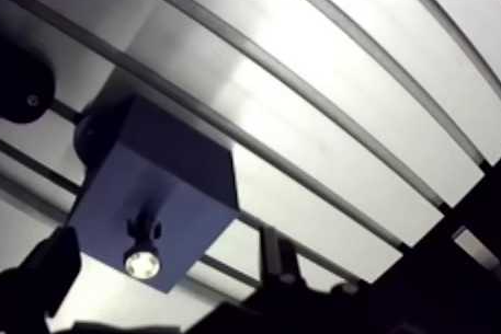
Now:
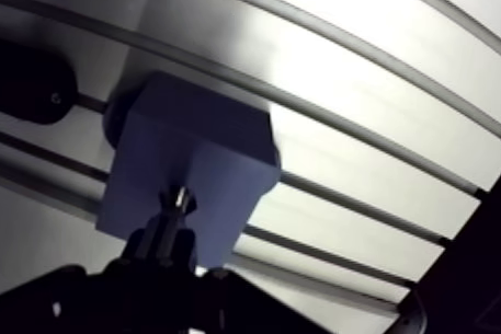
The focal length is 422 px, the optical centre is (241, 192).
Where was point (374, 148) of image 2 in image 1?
[318, 196]
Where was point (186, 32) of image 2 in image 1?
[172, 63]
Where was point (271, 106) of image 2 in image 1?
[234, 145]
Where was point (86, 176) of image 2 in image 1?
[44, 178]
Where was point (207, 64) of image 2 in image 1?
[184, 96]
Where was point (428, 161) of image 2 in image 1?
[362, 213]
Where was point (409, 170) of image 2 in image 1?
[345, 219]
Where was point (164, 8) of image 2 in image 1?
[157, 36]
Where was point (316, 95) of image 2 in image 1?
[277, 143]
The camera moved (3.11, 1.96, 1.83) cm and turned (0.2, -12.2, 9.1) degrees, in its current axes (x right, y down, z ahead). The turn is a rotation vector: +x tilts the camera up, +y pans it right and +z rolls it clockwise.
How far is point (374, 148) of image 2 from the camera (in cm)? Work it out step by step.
Same point in image 1: (318, 196)
Lens distortion: too large to triangulate
Depth ≈ 27.1 cm
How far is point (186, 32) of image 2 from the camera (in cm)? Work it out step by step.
Same point in image 1: (172, 63)
Lens distortion: too large to triangulate
Depth ≈ 23.3 cm
